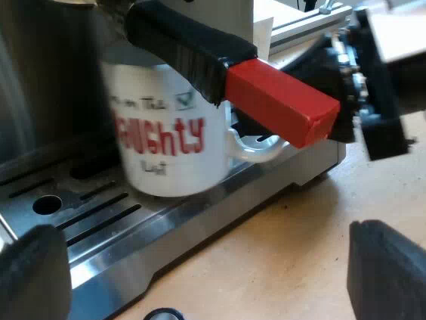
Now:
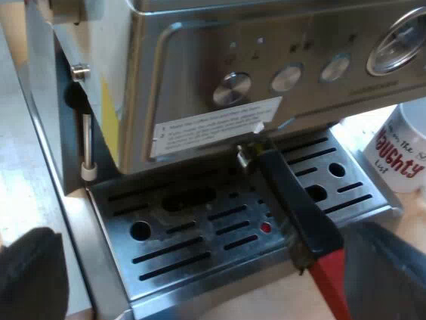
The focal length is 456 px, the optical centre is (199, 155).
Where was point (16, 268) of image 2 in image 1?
on the gripper
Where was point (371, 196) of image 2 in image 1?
hidden
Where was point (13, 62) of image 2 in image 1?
out of view
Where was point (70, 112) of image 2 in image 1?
out of view
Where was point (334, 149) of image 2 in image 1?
hidden
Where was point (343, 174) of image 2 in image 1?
hidden
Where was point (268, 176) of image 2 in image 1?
[147, 21]
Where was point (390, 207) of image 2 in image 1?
hidden
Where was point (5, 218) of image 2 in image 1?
out of view
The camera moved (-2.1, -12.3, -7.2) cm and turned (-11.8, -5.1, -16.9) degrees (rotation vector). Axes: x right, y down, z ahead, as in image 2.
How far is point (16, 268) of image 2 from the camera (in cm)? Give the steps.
Same point in image 1: it moves with the camera, so can't triangulate
Estimated depth ~ 9.2 cm
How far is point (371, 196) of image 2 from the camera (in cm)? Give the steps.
Same point in image 1: hidden, so can't triangulate
Estimated depth ~ 46.5 cm
